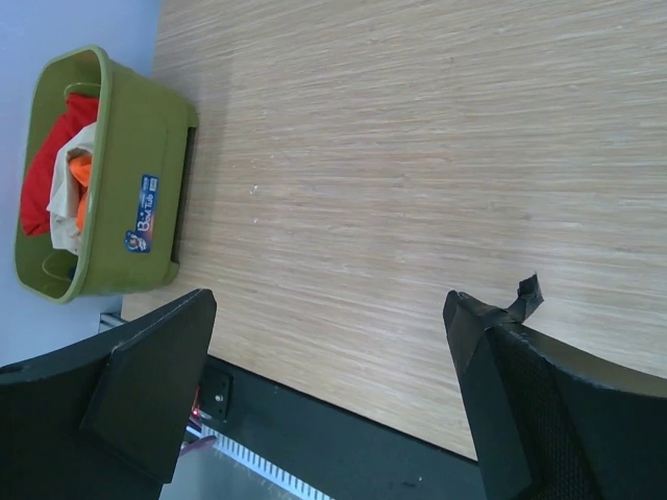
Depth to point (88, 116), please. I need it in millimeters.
676 mm
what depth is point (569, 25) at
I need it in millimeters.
381 mm
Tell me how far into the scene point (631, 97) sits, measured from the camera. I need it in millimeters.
350 mm
